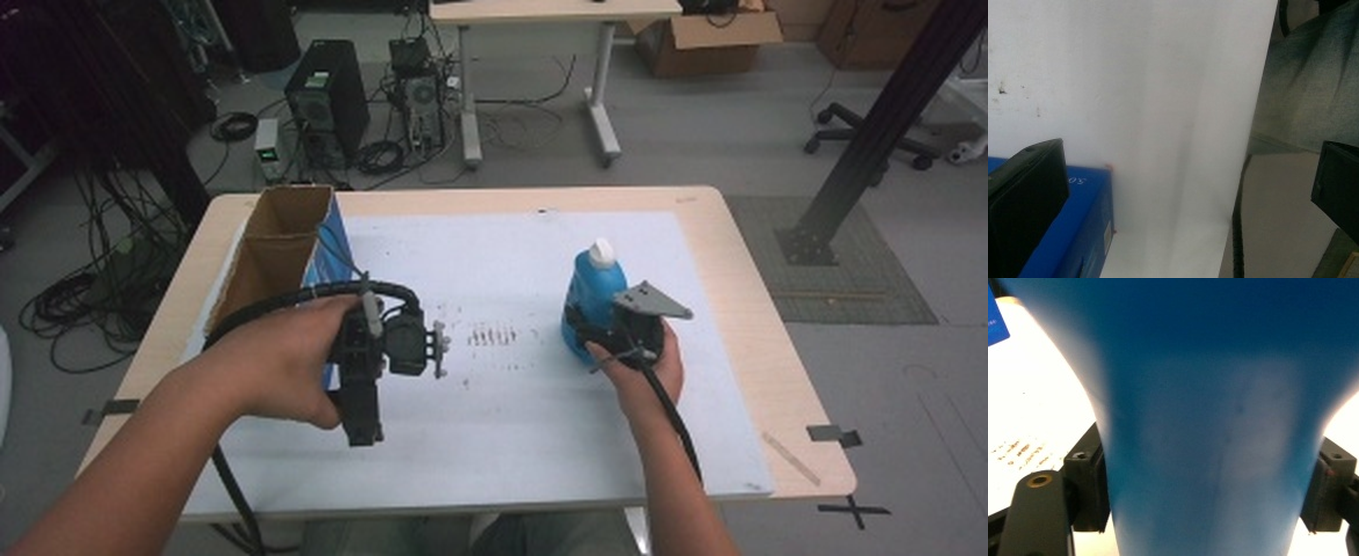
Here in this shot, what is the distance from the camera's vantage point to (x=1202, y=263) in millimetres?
330

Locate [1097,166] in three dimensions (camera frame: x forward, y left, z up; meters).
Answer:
(0.279, 0.085, -0.031)

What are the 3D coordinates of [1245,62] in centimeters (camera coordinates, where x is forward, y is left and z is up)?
(22.7, -6.4, 6.9)

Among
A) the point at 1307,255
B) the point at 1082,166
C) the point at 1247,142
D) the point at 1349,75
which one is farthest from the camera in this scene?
the point at 1307,255

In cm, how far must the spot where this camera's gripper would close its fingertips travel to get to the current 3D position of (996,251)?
7.6

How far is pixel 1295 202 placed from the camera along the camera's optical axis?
1.080m

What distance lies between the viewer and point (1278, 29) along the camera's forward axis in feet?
2.548

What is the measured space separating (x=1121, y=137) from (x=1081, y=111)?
4.9cm

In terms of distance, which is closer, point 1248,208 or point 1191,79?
point 1191,79

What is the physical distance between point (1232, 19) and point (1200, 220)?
8.60 inches

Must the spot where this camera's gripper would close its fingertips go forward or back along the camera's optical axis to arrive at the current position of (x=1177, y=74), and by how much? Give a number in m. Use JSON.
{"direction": "forward", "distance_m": 0.122}

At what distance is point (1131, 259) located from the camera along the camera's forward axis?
0.335 m

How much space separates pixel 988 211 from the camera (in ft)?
0.181

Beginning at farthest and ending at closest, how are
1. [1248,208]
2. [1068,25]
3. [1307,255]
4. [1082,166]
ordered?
[1307,255] → [1248,208] → [1082,166] → [1068,25]

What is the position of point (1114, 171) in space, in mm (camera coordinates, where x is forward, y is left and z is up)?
(281, 67, -37)

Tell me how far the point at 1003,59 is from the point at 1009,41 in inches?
0.78

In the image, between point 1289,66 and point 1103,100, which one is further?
point 1289,66

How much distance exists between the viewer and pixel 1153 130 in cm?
25.8

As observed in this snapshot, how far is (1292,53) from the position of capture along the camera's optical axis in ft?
1.188

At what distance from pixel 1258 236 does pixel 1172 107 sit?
110.0 cm

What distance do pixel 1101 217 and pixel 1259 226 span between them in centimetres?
103.5

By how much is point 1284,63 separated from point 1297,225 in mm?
994

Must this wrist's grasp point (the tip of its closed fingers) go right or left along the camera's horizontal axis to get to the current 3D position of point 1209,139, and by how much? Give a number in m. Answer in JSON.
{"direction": "right", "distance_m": 0.031}

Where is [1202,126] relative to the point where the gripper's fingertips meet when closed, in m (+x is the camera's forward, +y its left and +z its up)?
(0.141, -0.022, 0.019)

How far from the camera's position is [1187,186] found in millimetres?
283

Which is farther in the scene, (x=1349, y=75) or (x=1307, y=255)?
(x=1307, y=255)

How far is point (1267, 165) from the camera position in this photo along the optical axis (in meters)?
1.013
